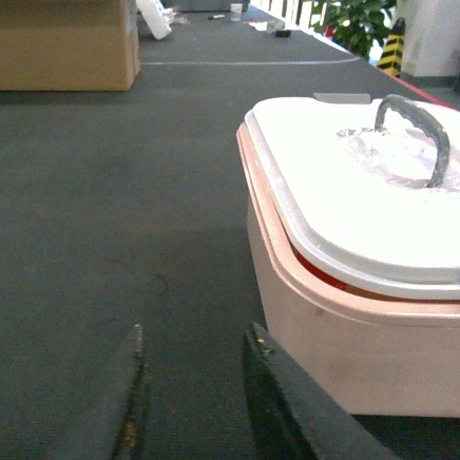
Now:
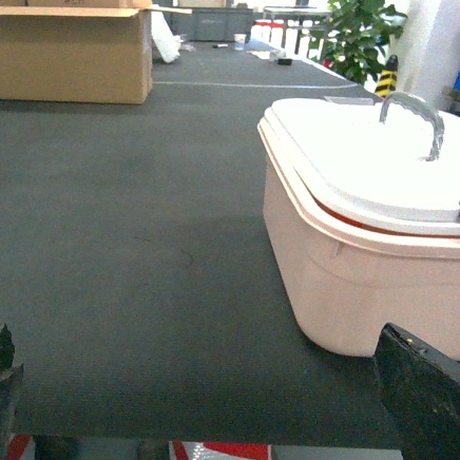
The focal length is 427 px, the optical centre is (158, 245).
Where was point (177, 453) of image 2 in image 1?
hidden
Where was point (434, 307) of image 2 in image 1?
[434, 371]
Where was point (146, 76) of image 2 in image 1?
[130, 60]
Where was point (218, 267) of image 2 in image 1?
[195, 295]
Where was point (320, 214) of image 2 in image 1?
[297, 270]
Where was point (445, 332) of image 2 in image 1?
[448, 394]
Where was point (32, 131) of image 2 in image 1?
[7, 128]
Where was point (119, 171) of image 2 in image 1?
[96, 174]
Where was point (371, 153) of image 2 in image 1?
[362, 178]
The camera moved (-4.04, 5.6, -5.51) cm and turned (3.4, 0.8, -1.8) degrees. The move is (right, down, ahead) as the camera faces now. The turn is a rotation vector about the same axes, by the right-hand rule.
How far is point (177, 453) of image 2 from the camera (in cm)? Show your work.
In image 1: hidden, so can't triangulate
Depth by eye ≈ 98.3 cm
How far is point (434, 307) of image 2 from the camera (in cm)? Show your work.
In image 1: (434, 371)
Lens distortion: small
Corrected for the turn = (434, 371) rotated by (-3.4, -0.8, 1.8) degrees = (427, 406)
Disparity in y = 406 - 307 = 99 px
Pixels from centre = 406 - 245 = 161 px
Depth = (focal length * move down - pixels from centre * move ahead) / disparity = (427 * 5.6 - 161 * (-5.51)) / 99 = (2391.2 - (-887.11)) / 99 = 3278.31 / 99 = 33.1 cm
